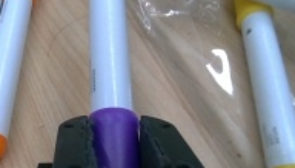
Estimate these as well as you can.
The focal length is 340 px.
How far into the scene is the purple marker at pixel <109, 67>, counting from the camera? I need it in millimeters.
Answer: 124
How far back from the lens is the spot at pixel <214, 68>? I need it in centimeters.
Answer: 17.8
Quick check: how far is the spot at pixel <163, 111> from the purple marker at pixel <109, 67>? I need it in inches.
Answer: 1.8
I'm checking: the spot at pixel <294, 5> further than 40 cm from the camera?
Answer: No
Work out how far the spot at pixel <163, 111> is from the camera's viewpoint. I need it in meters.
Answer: 0.159
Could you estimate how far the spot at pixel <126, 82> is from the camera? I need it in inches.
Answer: 4.8
